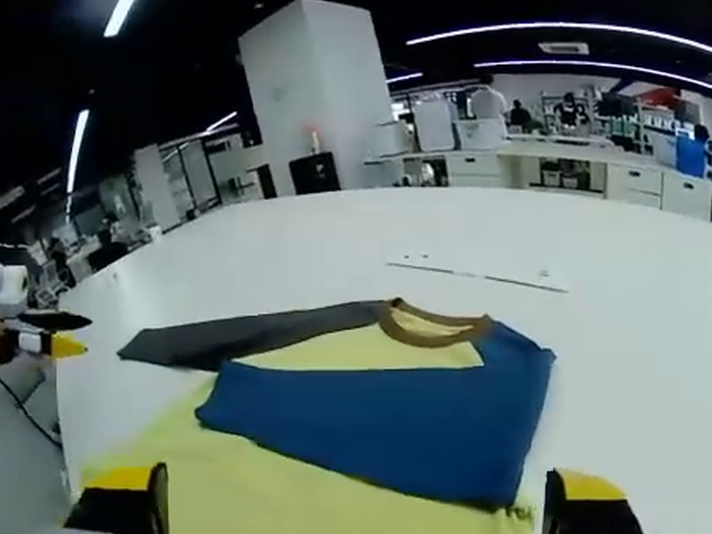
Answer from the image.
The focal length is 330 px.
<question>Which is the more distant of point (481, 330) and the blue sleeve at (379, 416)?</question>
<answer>Point (481, 330) is more distant.</answer>
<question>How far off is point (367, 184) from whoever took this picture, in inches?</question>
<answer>116.7 in.</answer>
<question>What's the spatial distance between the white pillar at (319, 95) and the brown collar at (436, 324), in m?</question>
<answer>That's roughly 2.714 m.</answer>
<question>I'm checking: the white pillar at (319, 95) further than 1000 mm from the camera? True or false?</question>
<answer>true</answer>
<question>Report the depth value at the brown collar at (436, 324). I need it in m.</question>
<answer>That's 0.370 m.</answer>
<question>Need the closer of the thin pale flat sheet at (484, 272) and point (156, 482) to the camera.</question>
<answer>That would be point (156, 482).</answer>
